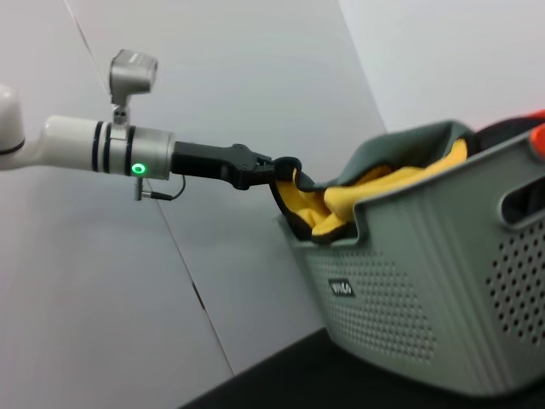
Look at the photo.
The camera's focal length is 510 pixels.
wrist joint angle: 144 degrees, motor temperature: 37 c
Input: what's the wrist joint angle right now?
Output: the wrist joint angle is 144 degrees.
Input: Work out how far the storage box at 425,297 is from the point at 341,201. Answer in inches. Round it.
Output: 4 inches
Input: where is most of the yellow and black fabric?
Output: in the grey basket
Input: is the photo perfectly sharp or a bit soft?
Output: it's a bit soft and blurry.
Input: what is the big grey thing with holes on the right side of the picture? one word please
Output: basket
